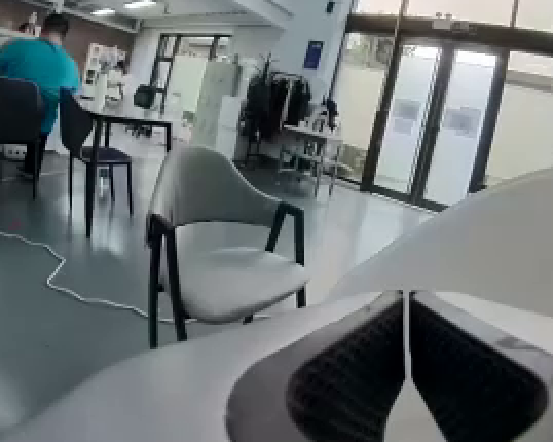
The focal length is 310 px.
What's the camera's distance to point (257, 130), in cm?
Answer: roughly 444.2 cm
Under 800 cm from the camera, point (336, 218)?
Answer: yes
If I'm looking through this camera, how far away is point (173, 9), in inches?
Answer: roughly 213.9 in
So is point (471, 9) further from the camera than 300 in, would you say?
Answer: no
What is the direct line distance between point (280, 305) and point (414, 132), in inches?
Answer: roughly 127.9 in
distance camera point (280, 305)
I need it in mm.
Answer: roughly 1660 mm
